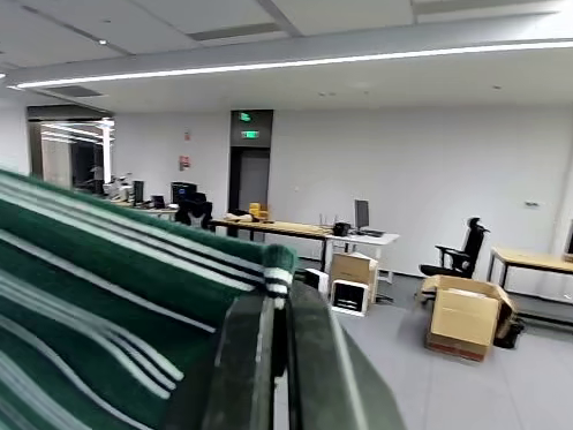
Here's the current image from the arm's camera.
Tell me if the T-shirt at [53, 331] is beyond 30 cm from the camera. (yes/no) no
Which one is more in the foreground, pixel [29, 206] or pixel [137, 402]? pixel [137, 402]
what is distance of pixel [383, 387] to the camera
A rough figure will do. 6 cm
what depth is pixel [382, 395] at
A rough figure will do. 6 cm
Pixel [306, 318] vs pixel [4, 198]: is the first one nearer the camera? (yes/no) yes
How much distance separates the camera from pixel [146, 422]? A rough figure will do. 10 cm
